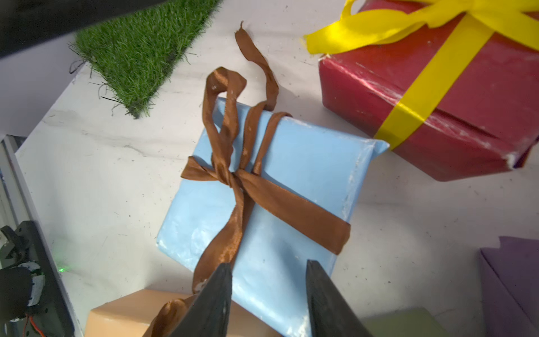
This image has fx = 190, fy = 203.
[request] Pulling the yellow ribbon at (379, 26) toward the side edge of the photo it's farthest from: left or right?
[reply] left
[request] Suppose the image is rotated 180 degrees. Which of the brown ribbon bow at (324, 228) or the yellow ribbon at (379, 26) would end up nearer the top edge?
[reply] the brown ribbon bow
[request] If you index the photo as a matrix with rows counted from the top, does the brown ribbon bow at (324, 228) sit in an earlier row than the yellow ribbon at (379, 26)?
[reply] no
